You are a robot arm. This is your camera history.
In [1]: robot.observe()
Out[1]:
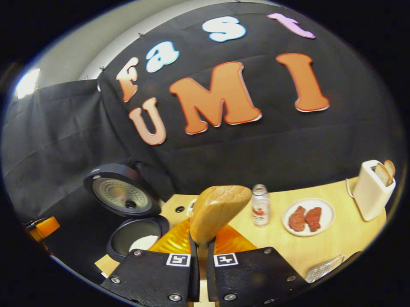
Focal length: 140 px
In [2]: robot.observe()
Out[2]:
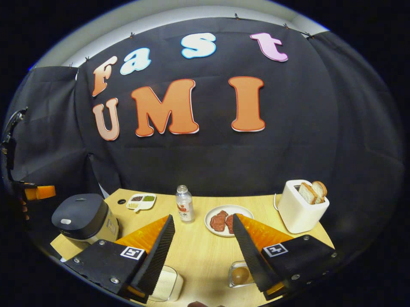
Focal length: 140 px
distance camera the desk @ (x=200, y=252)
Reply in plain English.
Measured from the camera, the desk @ (x=200, y=252) is 0.337 metres away.
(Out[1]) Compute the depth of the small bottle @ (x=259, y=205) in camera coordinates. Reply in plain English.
Relative to the camera, the small bottle @ (x=259, y=205) sits at a depth of 0.350 metres.
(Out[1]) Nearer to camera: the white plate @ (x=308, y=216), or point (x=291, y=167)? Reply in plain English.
Weighing the white plate @ (x=308, y=216) against point (x=291, y=167) for camera distance, the nearer is the white plate @ (x=308, y=216).
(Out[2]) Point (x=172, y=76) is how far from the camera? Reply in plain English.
From the lens, point (x=172, y=76) is about 0.562 metres away.
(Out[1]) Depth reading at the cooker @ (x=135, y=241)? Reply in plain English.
The distance between the lens and the cooker @ (x=135, y=241) is 0.346 metres.
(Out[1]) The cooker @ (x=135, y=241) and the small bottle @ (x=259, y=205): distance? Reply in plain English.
A string stretched from the cooker @ (x=135, y=241) to the small bottle @ (x=259, y=205) would measure 0.446 metres.
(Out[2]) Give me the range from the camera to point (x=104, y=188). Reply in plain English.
Point (x=104, y=188) is at a depth of 0.784 metres.
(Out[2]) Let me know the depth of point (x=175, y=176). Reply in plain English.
The image puts point (x=175, y=176) at a depth of 0.744 metres.
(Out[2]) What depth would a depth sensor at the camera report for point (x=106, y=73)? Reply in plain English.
Seen from the camera, point (x=106, y=73) lies at a depth of 0.536 metres.
